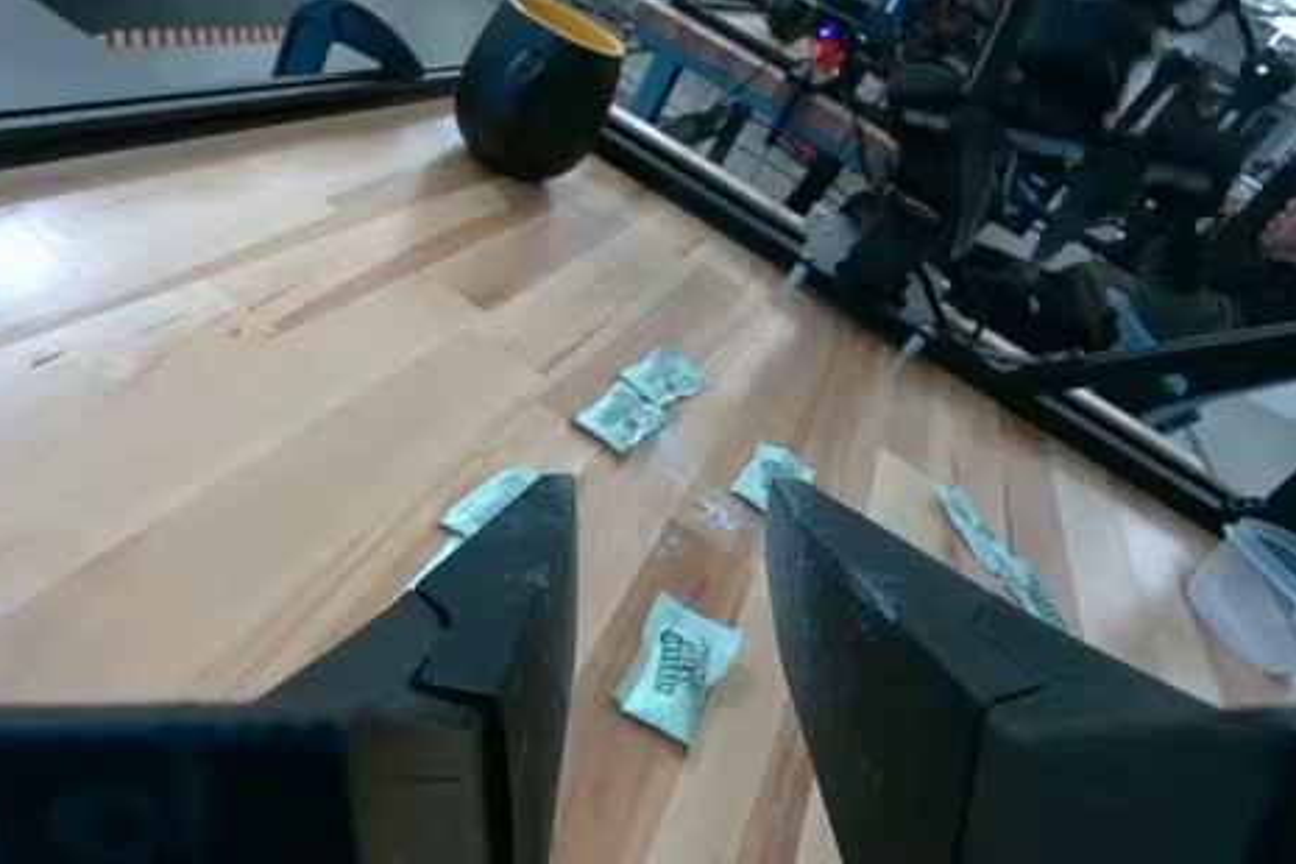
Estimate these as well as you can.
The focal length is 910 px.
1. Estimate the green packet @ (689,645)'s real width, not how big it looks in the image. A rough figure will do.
Approximately 3 cm.
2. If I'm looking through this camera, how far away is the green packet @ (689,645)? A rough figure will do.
Approximately 33 cm.
